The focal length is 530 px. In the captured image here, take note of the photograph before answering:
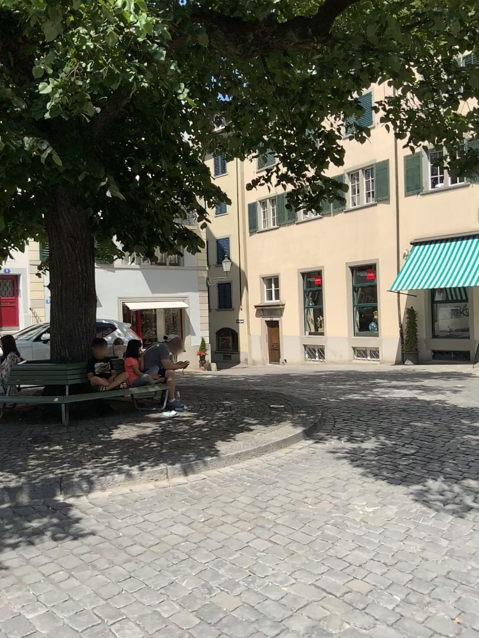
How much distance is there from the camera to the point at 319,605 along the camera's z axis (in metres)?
2.61

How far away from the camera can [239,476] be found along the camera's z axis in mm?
4391

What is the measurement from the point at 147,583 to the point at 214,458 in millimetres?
2084

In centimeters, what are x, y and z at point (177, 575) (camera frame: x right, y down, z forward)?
(-34, 140, 288)

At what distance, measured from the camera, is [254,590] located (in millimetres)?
2730

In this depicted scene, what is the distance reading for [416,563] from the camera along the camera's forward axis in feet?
9.80

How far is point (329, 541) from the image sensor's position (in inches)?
128

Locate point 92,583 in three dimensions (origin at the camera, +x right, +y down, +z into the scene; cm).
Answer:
(-79, 142, 283)

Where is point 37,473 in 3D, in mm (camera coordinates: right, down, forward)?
(-1738, 1340, 4555)

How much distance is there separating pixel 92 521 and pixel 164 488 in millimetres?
669

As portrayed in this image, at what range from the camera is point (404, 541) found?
323cm

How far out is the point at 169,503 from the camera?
3.85m

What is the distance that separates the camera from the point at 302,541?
10.7 ft

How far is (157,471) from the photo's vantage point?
4.54 meters
